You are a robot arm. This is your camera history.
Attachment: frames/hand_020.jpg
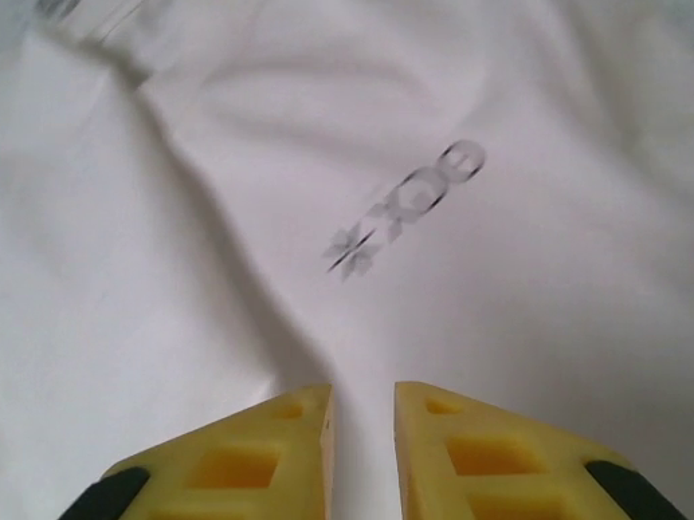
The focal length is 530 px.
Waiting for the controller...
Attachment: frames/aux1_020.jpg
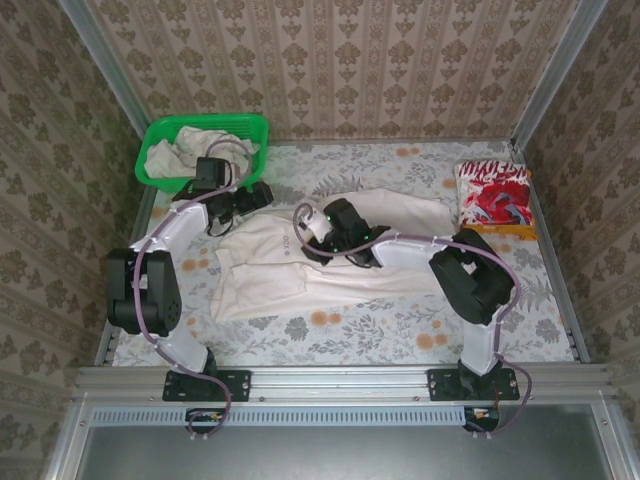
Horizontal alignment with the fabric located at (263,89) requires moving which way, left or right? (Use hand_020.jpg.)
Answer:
Left.
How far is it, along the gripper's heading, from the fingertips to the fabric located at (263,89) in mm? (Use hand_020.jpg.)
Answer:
Roughly 142 mm.
